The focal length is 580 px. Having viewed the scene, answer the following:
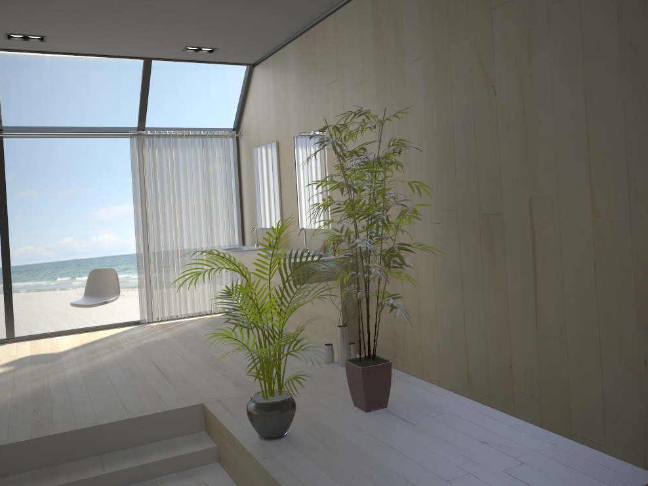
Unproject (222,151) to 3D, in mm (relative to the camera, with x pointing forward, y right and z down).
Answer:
(6633, -1168, -1051)

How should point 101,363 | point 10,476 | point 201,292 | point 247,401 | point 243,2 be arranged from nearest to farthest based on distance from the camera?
point 10,476 < point 247,401 < point 243,2 < point 101,363 < point 201,292

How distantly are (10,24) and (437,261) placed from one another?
3.77 meters

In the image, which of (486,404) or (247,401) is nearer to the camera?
(486,404)

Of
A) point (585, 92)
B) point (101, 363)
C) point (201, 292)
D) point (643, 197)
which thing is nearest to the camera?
point (643, 197)

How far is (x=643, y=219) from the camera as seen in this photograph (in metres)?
2.39

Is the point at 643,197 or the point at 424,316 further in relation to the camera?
the point at 424,316

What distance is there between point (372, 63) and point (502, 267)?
5.95 feet

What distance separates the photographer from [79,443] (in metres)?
3.36

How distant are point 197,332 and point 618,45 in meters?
4.57

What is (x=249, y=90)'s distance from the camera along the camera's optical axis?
637 cm

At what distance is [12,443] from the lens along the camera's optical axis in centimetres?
322

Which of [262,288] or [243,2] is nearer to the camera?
[262,288]

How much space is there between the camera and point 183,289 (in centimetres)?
650

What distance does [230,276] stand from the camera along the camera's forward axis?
6.72 m

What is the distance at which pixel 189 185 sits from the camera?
6.49 m

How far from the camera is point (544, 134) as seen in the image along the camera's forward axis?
2.80 m

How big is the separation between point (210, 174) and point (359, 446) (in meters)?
4.29

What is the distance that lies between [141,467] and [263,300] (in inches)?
47.5

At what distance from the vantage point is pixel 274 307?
298cm

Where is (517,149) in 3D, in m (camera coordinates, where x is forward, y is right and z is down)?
(2.97, 0.99, -0.48)

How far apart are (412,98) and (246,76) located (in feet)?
10.1

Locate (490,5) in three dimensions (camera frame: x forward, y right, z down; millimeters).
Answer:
(3029, 892, -1267)
